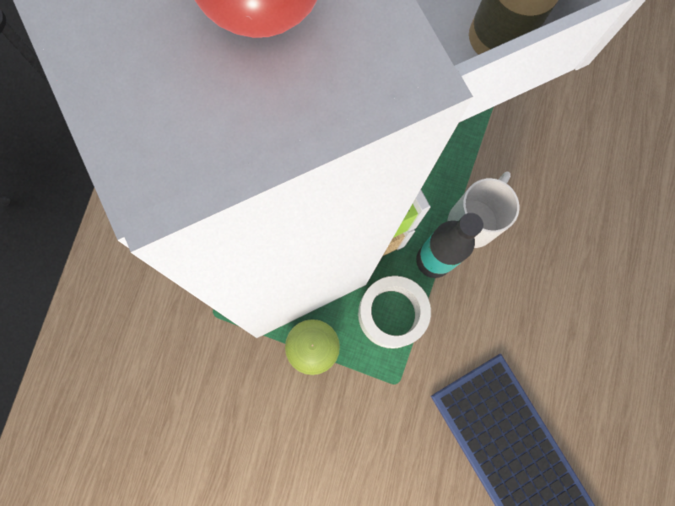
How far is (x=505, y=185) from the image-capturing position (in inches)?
34.53

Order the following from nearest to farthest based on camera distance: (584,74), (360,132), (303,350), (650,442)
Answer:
1. (360,132)
2. (303,350)
3. (650,442)
4. (584,74)

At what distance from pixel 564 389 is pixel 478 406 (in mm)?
145

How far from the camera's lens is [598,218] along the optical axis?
985 millimetres

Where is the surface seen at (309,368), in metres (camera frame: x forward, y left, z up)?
(0.851, 0.041, -0.168)

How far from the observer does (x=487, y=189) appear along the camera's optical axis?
91.8 cm

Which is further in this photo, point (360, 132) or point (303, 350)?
point (303, 350)

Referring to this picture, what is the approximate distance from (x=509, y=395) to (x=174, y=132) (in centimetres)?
75.1

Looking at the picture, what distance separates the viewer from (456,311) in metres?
0.942

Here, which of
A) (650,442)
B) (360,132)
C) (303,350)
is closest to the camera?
(360,132)

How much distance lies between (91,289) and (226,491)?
37.7 centimetres

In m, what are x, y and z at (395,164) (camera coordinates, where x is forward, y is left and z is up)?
(0.362, -0.036, 0.055)

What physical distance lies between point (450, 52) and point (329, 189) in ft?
0.607

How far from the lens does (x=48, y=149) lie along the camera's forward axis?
1.864 meters

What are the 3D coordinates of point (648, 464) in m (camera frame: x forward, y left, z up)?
(0.905, -0.482, -0.328)

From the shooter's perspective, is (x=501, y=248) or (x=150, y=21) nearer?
(x=150, y=21)

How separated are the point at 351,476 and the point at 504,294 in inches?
14.82

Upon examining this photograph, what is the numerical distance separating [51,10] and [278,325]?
64.1cm

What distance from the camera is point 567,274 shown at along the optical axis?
0.962m

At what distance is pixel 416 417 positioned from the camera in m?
0.905

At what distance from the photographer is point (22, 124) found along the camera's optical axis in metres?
1.878

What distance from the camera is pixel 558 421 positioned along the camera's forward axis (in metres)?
0.913

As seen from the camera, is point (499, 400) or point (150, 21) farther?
point (499, 400)
